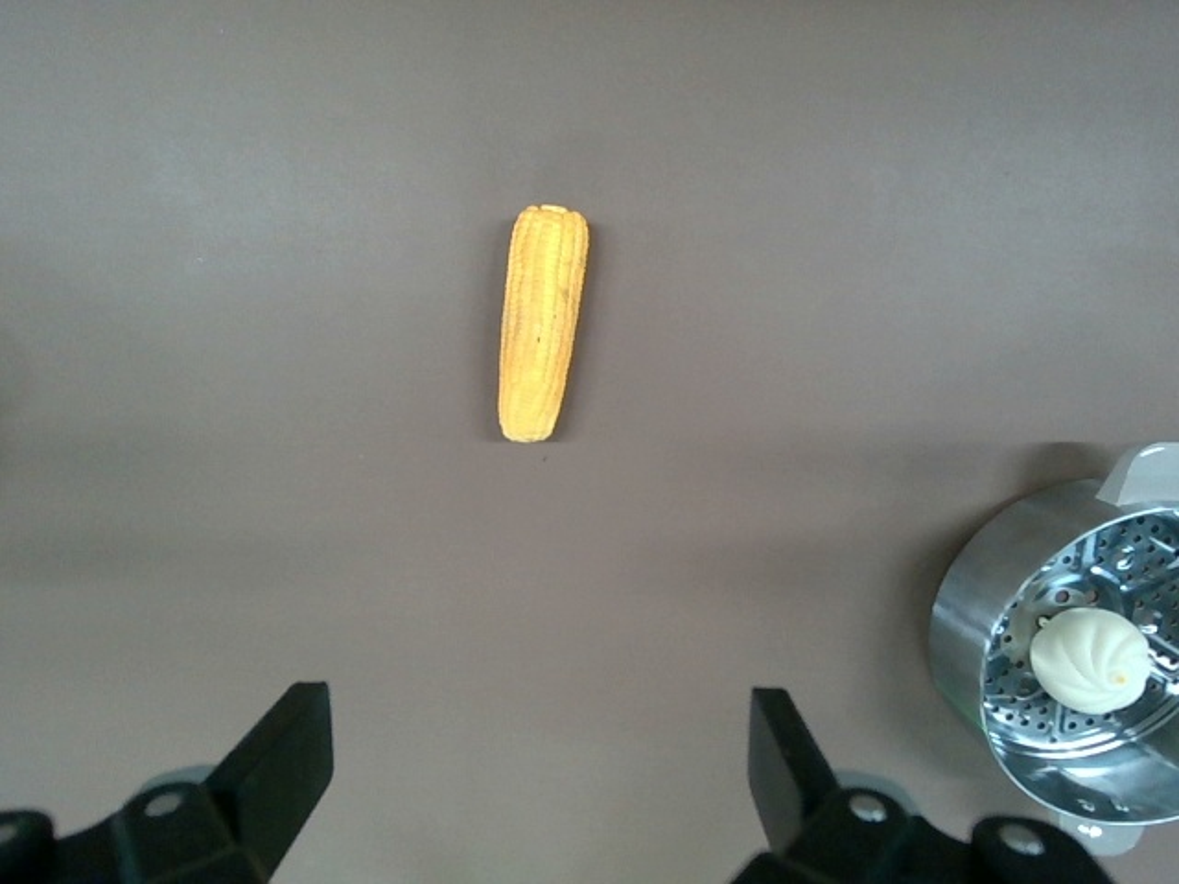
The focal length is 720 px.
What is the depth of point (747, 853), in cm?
60.3
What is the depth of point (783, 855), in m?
0.093
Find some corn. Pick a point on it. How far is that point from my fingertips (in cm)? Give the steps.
Where the fingertips would meet: pixel (547, 704), depth: about 16.4 cm
Corn: pixel (549, 234), depth: about 44.9 cm
Ahead = object depth - fingertip depth = 44.9 - 16.4 = 28.5 cm
Right of the fingertips: about -1.7 cm
Down from the fingertips: about -19.2 cm
Straight-line distance = sqrt(ahead^2 + right^2 + down^2) = sqrt(28.5^2 + (-1.7)^2 + (-19.2)^2) = 34.4 cm
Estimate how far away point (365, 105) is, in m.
0.474
